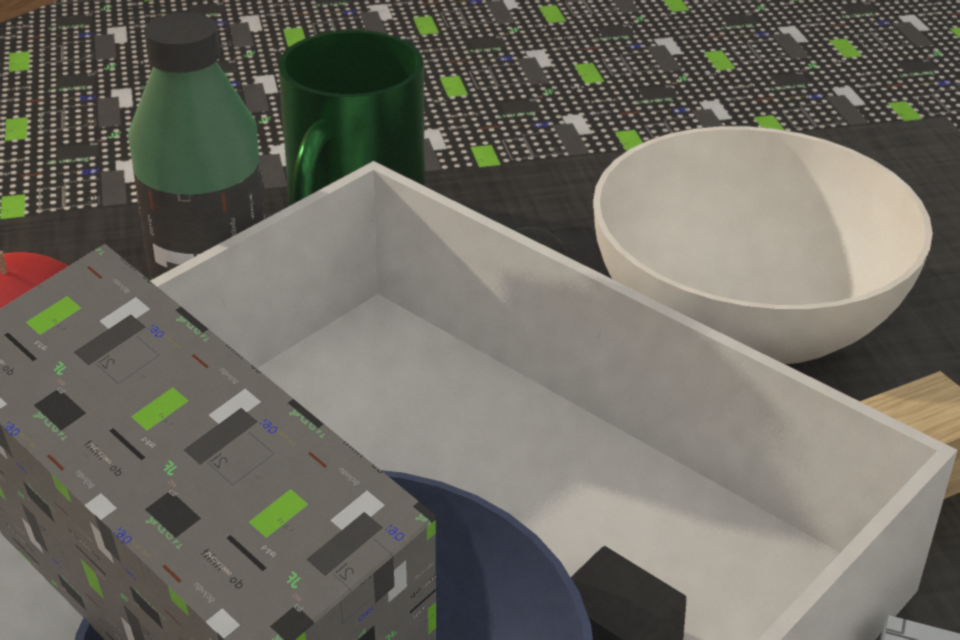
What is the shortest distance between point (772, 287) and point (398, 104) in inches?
8.20

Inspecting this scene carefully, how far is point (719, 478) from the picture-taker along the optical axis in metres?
0.617

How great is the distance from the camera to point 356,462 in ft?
1.343

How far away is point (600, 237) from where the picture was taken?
0.672 metres

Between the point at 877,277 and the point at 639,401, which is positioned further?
the point at 877,277

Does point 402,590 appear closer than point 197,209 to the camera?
Yes

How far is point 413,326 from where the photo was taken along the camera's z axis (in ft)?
2.310

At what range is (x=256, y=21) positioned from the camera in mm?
3107

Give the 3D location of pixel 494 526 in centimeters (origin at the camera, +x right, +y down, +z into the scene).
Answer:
(0.5, 7.5, 52.7)

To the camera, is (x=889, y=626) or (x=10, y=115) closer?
(x=889, y=626)

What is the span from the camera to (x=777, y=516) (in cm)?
60.3

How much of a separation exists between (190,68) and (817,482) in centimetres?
30.6

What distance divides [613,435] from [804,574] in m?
0.108

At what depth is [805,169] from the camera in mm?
741

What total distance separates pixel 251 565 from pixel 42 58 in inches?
108.90

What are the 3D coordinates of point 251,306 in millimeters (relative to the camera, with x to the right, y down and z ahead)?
(-103, -6, 656)

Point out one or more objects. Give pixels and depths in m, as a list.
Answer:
- bowl (763, 236): 0.750 m
- bottle (191, 146): 0.614 m

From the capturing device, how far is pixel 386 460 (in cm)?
62.8
